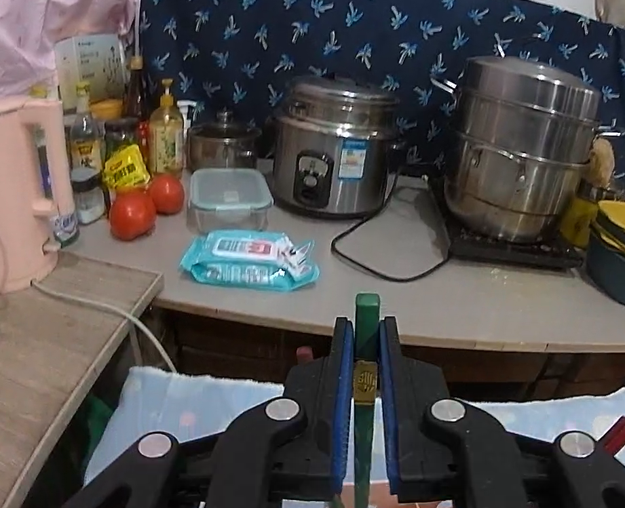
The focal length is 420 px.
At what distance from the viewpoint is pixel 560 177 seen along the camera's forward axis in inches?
25.30

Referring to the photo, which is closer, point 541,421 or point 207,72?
point 541,421

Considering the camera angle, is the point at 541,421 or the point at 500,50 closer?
the point at 541,421

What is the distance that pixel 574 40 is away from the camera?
799 mm

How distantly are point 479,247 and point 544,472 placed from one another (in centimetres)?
69.5

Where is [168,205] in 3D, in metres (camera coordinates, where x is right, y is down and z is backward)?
(-0.278, -0.088, -0.766)

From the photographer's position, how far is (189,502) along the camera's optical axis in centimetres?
6.8

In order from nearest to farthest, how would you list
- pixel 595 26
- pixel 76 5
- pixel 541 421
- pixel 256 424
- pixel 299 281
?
pixel 256 424 < pixel 541 421 < pixel 299 281 < pixel 76 5 < pixel 595 26

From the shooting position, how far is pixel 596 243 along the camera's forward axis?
0.658 metres

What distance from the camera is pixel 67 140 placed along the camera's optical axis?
72.9cm

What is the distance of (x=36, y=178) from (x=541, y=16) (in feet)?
3.589

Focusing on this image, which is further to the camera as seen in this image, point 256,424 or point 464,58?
point 464,58

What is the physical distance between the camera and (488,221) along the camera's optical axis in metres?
0.711

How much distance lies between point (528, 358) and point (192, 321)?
61.6 cm

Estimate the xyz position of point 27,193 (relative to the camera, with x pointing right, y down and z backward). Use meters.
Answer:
(-0.380, -0.069, -0.454)

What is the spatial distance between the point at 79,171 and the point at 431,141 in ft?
2.739

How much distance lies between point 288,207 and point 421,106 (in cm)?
43.0

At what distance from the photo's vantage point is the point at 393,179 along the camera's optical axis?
1062mm

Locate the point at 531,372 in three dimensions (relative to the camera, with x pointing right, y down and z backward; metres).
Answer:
(0.419, 0.241, -0.715)

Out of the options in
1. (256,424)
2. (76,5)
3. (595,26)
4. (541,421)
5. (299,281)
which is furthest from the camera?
(595,26)

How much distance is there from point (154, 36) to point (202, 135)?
34.9cm

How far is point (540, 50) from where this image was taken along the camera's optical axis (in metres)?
0.828

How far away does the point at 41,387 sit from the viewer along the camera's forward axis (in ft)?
1.161
